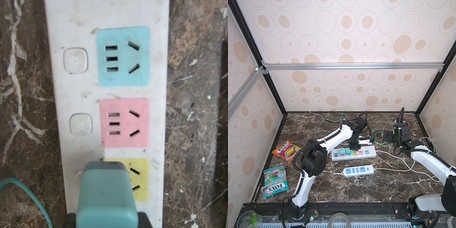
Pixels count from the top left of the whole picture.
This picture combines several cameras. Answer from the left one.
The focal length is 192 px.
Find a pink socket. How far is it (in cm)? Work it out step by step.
Location: (124, 122)
Opposite edges: (124, 98), (124, 147)
Apparent size = 147 − 98 = 49 px
True size ≈ 3.3 cm
Depth = focal length × true size / apparent size = 192 × 3.3 / 49 = 12.9 cm
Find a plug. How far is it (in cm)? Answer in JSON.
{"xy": [105, 203], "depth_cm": 8.0}
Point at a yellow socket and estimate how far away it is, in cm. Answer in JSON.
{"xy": [139, 179], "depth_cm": 14.3}
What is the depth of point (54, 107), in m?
0.169
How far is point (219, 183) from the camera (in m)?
0.171
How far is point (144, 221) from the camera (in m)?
0.084
